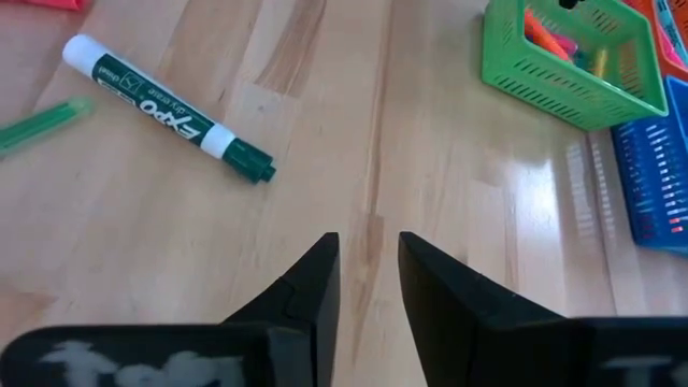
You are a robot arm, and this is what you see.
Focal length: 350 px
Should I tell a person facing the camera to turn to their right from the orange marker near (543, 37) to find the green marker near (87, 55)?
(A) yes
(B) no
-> A
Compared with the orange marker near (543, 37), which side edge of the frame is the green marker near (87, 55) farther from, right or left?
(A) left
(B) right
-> B
